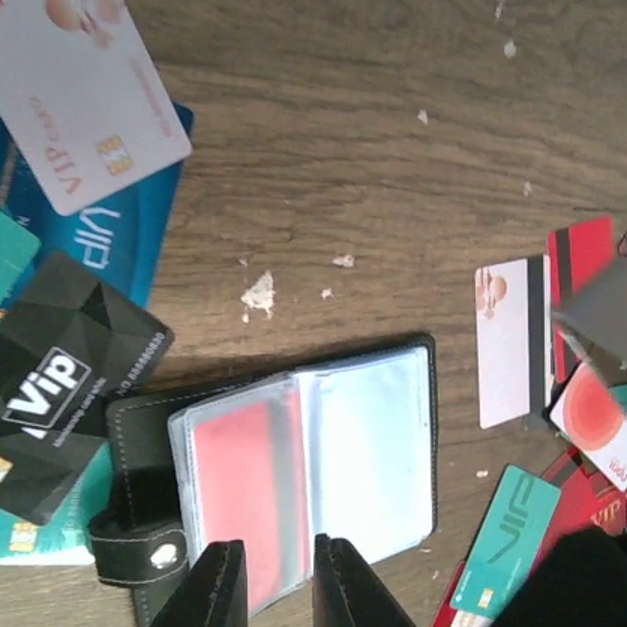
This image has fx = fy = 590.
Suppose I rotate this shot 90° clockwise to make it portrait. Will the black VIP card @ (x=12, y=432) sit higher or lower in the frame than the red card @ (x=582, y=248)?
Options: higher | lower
higher
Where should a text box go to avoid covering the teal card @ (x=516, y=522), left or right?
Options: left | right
left
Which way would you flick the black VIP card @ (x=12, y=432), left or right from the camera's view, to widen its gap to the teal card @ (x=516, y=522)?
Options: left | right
left
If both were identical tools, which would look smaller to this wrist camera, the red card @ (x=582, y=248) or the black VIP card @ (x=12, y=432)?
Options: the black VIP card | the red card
the red card
